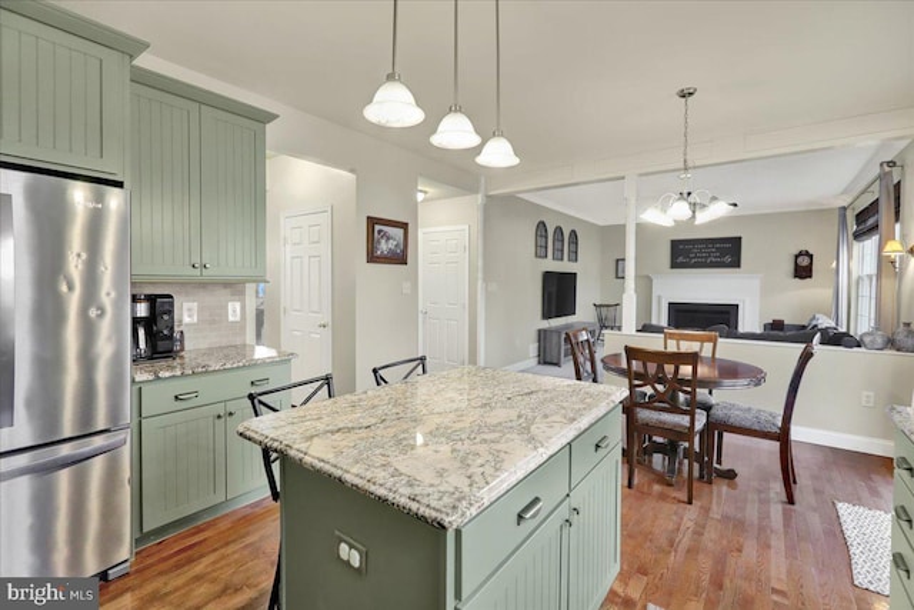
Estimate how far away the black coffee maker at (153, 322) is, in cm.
235.7
